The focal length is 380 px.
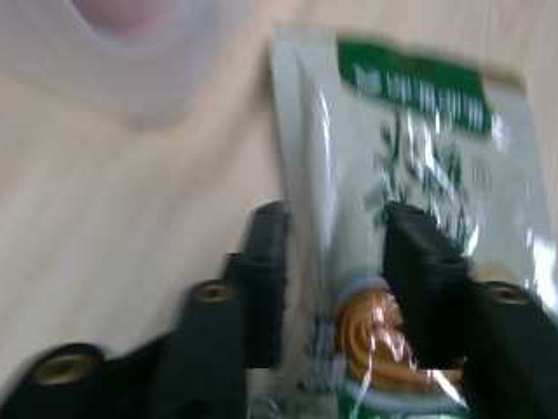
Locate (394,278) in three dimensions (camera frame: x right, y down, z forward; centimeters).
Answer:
(2.8, 1.7, 9.1)

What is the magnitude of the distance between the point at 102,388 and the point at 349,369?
83 mm

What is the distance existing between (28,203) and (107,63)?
0.07 meters

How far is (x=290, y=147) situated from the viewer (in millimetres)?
151

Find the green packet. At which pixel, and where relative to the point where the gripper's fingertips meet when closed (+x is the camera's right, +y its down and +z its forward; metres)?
(421, 175), offset (0.038, -0.020, 0.032)

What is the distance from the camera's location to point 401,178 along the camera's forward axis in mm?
142

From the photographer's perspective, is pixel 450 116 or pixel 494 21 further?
pixel 494 21

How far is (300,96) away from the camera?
0.15m

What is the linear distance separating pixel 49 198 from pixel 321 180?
10.1 cm

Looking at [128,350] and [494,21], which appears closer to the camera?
[128,350]

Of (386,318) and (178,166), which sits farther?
(178,166)

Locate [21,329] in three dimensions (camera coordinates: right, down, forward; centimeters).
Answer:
(-8.4, 3.9, 12.8)

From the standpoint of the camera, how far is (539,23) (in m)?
0.20

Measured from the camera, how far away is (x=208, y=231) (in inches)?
5.69

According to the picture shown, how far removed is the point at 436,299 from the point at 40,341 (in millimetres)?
124

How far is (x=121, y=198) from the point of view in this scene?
14.7 cm

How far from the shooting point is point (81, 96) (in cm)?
16.1

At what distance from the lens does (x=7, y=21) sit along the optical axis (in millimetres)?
169
